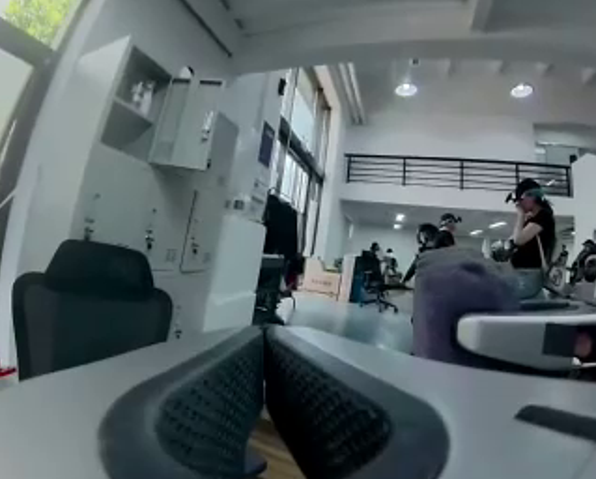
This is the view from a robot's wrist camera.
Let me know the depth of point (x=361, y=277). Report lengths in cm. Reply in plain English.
The distance from the camera to point (x=361, y=277) is 559cm.
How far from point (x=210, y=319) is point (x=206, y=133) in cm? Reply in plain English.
Measured in 3D, the distance from point (x=206, y=133) to point (x=210, y=319) is 111cm.
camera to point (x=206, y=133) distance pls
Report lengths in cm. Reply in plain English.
Seen from the camera, point (x=206, y=133) lies at a depth of 110cm.
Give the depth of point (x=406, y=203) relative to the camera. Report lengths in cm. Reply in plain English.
The distance between the lens and point (x=406, y=203) is 695cm.
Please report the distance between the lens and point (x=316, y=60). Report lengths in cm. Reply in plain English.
From where the picture was taken, point (x=316, y=60) is about 209cm away.
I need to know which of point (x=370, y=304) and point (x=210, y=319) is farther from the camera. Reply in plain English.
Checking point (x=370, y=304) against point (x=210, y=319), the farther from the camera turns out to be point (x=370, y=304).
